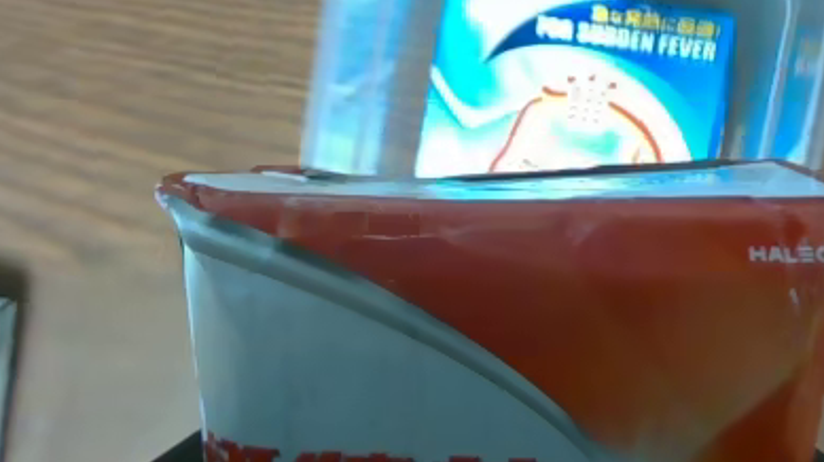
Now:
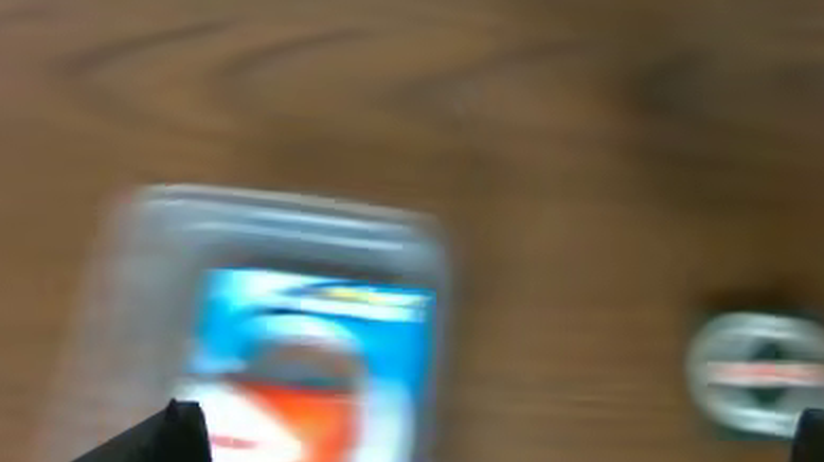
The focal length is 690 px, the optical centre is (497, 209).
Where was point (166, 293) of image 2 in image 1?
[369, 16]
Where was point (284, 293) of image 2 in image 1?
[545, 15]
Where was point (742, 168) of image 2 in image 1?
out of view
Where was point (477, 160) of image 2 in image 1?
out of view
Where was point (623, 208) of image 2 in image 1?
out of view
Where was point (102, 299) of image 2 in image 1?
[290, 23]
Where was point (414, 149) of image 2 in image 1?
out of view
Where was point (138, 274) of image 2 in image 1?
out of view
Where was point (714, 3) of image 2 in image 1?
out of view
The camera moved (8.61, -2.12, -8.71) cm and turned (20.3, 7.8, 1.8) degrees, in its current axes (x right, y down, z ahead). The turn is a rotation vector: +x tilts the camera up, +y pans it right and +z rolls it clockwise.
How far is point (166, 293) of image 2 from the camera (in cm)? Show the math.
Same point in image 1: (369, 16)
Lens distortion: small
With the camera's turn undone = (369, 16) rotated by (-20.3, -7.8, -1.8) degrees = (272, 269)
Parallax in x = 272 - 166 = 106 px
Pixels from centre = 272 - 497 = -225 px
Depth = (focal length · move right - pixels from centre · move ahead) / parallax = (690 · 8.61 - (-225) · (-8.71)) / 106 = (5940.9 - 1959.75) / 106 = 3981.15 / 106 = 37.6 cm
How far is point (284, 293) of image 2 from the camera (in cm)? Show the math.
Same point in image 1: (545, 15)
Lens distortion: small
With the camera's turn undone = (545, 15) rotated by (-20.3, -7.8, -1.8) degrees = (448, 265)
Parallax in x = 448 - 284 = 164 px
Pixels from centre = 448 - 497 = -49 px
Depth = (focal length · move right - pixels from centre · move ahead) / parallax = (690 · 8.61 - (-49) · (-8.71)) / 164 = (5940.9 - 426.79) / 164 = 5514.11 / 164 = 33.6 cm
